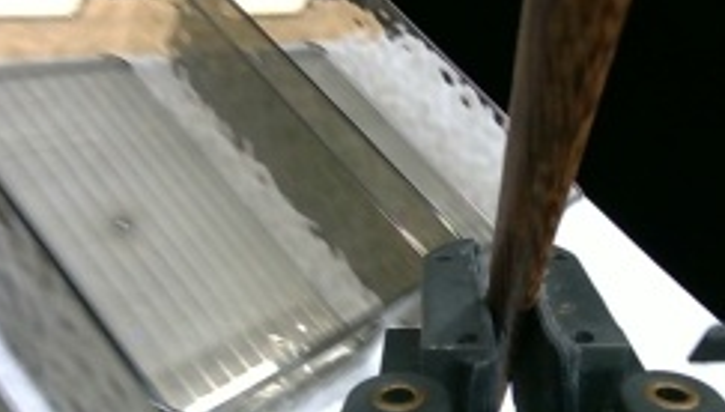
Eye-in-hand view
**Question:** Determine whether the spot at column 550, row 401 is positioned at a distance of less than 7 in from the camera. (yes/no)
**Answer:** Yes

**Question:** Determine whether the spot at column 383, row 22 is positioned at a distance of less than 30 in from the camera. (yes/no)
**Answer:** Yes

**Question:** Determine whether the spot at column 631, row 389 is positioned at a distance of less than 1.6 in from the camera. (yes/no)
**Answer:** No

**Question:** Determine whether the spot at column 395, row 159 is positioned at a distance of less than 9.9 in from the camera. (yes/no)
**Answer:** No

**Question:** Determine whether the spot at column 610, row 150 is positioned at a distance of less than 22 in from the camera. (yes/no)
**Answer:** No

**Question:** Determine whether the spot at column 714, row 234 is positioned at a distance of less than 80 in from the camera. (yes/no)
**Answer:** Yes

